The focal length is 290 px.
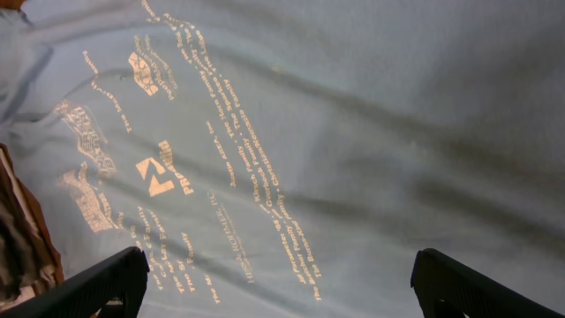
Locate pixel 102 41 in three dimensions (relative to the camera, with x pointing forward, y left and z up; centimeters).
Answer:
(26.0, 16.2, 10.7)

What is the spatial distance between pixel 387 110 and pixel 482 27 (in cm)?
5.5

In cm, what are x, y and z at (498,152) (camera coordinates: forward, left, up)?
(14.0, -10.8, 0.3)

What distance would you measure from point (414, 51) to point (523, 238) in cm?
11.1

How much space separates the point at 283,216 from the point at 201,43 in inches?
5.56

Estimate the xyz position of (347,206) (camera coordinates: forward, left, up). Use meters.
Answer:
(0.189, -0.044, -0.032)

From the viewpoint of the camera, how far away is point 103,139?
306mm

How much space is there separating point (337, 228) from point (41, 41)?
0.367 m

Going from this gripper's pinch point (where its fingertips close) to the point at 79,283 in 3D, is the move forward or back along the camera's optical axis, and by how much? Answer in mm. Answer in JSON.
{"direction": "back", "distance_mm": 28}

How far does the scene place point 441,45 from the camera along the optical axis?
13.9 centimetres

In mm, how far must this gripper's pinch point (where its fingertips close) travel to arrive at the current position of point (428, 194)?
109

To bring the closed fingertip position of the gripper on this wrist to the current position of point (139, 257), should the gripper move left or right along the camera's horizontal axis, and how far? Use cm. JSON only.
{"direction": "left", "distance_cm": 4.5}

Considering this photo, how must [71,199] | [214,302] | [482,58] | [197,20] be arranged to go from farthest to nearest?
[71,199] → [214,302] → [197,20] → [482,58]

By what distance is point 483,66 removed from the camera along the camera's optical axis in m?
0.134

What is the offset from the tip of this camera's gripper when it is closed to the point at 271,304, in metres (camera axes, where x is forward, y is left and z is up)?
(0.156, 0.007, -0.094)

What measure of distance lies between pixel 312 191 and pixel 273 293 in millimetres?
108

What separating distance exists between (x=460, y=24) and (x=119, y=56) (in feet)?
0.855

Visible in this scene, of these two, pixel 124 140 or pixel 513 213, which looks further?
pixel 124 140

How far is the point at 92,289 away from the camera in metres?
0.068

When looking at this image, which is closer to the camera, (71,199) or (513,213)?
(513,213)

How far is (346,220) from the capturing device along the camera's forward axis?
0.629ft

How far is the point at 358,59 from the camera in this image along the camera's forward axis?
160mm

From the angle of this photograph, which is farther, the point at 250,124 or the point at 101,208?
the point at 101,208

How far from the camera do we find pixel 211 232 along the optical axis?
26.2 cm

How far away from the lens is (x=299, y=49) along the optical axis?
174mm

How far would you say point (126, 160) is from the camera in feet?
0.971

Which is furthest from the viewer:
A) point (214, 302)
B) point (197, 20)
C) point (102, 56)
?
point (214, 302)
